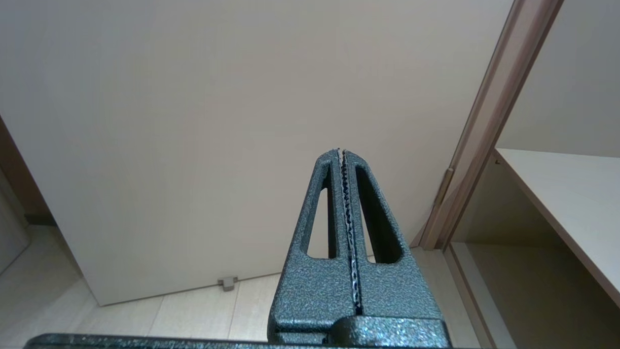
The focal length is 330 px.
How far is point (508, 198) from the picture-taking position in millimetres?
886

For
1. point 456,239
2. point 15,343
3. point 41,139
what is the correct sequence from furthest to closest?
point 456,239, point 15,343, point 41,139

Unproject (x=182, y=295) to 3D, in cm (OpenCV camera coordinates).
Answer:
(-33.6, 31.8, 86.0)

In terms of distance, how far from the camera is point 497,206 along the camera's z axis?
0.910 metres

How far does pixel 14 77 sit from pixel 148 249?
41.3 cm

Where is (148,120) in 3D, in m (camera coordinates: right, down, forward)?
(-0.286, -0.095, 0.584)

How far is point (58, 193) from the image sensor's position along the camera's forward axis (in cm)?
61.8

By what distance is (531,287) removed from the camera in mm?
887

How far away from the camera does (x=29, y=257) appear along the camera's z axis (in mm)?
946

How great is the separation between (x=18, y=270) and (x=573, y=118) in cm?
147.9

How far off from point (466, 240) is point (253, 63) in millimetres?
830

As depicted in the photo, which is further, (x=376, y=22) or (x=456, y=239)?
(x=456, y=239)

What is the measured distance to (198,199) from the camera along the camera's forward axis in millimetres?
707

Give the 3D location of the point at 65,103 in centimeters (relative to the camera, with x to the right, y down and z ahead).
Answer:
(-40.1, -11.7, 53.6)

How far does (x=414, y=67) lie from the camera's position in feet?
2.120

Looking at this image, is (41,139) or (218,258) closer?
(41,139)

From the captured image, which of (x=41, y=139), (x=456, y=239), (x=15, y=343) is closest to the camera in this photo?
(x=41, y=139)

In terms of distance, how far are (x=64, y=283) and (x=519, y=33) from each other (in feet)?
4.067

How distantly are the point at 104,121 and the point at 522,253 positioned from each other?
1121 mm

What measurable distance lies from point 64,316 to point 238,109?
27.64 inches

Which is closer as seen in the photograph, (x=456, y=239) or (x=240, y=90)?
(x=240, y=90)

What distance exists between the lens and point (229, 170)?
685 millimetres

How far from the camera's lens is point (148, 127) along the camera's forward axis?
58.9 centimetres
